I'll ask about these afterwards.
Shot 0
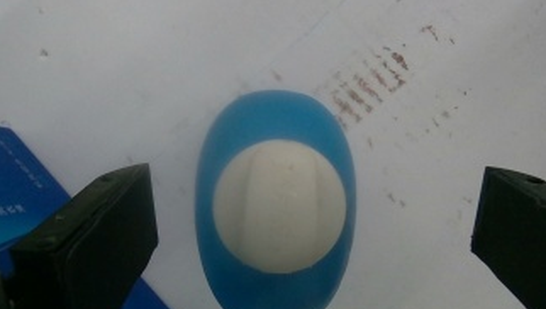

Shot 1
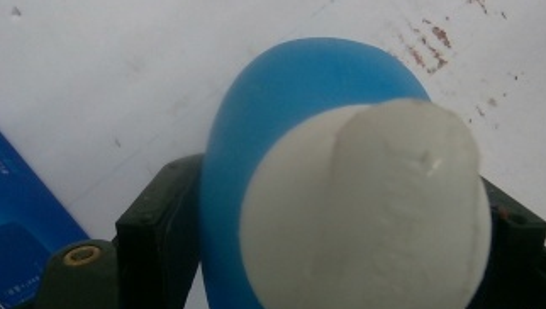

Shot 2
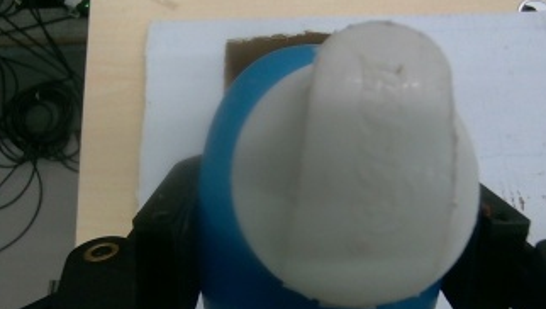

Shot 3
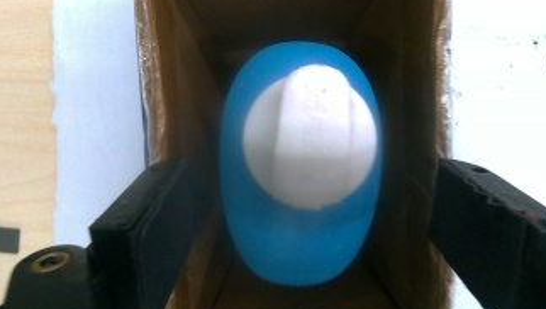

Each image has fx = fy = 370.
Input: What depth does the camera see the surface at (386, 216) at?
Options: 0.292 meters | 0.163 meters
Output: 0.163 meters
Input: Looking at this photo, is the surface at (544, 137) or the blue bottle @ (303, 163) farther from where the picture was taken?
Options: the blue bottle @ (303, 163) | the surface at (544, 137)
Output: the surface at (544, 137)
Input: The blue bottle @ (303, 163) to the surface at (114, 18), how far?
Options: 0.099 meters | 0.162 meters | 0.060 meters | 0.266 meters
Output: 0.266 meters
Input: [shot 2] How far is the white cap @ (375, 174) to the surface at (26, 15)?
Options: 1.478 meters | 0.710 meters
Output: 1.478 meters
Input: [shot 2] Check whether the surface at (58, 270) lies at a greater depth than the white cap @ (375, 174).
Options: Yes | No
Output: Yes
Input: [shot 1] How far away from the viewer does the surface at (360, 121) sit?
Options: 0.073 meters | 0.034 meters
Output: 0.034 meters
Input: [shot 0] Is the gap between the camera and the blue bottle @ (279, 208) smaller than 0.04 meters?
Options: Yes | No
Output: No
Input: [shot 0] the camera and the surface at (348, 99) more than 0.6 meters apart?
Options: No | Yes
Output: No
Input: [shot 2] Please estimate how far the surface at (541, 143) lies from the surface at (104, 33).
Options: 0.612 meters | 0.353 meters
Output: 0.612 meters
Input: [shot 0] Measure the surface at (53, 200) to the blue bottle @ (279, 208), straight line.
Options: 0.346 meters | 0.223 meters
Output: 0.223 meters
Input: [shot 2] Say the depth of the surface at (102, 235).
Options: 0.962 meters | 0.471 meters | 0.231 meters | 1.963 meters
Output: 0.471 meters
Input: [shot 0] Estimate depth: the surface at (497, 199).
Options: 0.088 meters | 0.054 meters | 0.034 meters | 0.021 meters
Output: 0.088 meters
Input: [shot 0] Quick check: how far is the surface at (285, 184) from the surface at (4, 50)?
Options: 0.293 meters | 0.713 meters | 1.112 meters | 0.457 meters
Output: 0.293 meters
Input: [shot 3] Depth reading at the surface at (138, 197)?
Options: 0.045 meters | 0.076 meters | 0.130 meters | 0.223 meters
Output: 0.076 meters
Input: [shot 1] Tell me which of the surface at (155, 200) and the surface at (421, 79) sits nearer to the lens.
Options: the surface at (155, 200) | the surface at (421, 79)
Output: the surface at (155, 200)
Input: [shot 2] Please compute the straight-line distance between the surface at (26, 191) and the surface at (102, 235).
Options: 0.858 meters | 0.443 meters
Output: 0.858 meters
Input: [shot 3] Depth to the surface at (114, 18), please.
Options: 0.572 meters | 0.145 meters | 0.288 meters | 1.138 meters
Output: 0.288 meters
